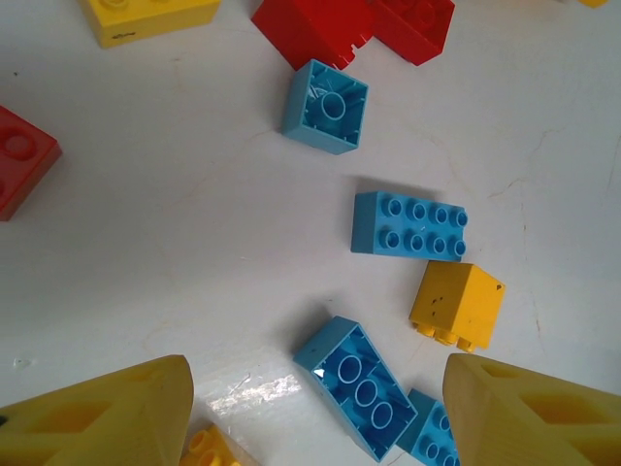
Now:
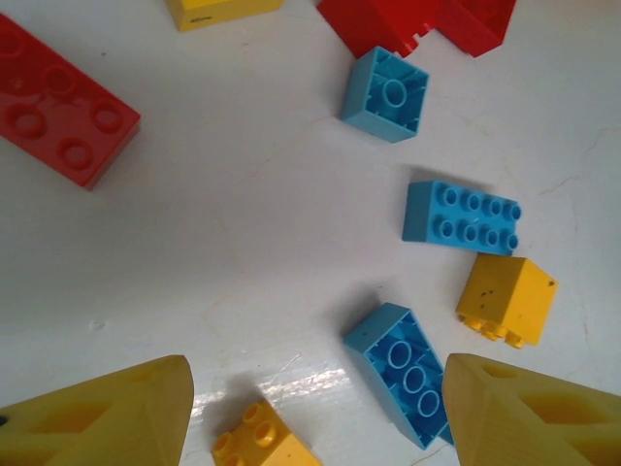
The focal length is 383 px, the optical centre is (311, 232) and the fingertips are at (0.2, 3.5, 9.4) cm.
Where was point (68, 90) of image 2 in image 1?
out of view
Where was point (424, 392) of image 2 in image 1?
[377, 404]
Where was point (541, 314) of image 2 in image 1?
[490, 317]
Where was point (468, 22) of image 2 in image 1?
[406, 32]
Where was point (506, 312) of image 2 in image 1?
[455, 318]
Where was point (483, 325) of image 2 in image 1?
[436, 332]
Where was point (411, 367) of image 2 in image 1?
[363, 380]
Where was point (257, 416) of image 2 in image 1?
[203, 444]
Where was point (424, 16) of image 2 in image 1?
[359, 27]
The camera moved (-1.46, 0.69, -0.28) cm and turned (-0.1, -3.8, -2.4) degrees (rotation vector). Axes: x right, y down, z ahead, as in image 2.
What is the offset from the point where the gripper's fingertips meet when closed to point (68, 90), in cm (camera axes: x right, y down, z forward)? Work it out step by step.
Match in image 1: out of view, so can't triangulate
Estimated depth ≈ 12.1 cm
Right of the camera = (x - centre x) * depth / focal length = (68 - 311) * 12.1 / 383 = -7.7 cm
Down from the camera = (y - centre y) * depth / focal length = (90 - 232) * 12.1 / 383 = -4.5 cm
Offset = (right, down, depth) - fingertips = (-7.7, -4.5, 12.1) - (0.2, 3.5, 9.4) = (-7.9, -8.0, 2.7) cm
Would the fingertips close on that exact spot? no
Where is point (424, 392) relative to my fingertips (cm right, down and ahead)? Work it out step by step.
Match in image 1: (377, 404)
Lens distortion: small
Corrected for the turn = (377, 404) rotated by (0.1, 3.8, 2.4) degrees = (396, 409)
Parallax in x = 396 - 424 = -28 px
Pixels from centre = 396 - 311 = 85 px
Depth = (focal length * move right - pixels from centre * move ahead) / parallax = (383 * (-1.46) - 85 * (-0.28)) / (-28) = (-559.18 - (-23.8)) / (-28) = -535.38 / (-28) = 19.1 cm
Right of the camera = (x - centre x) * depth / focal length = (424 - 311) * 19.1 / 383 = 5.6 cm
Down from the camera = (y - centre y) * depth / focal length = (392 - 232) * 19.1 / 383 = 8.0 cm
Offset = (right, down, depth) - fingertips = (5.6, 8.0, 19.1) - (0.2, 3.5, 9.4) = (5.4, 4.5, 9.7) cm
Would the fingertips close on that exact spot? no
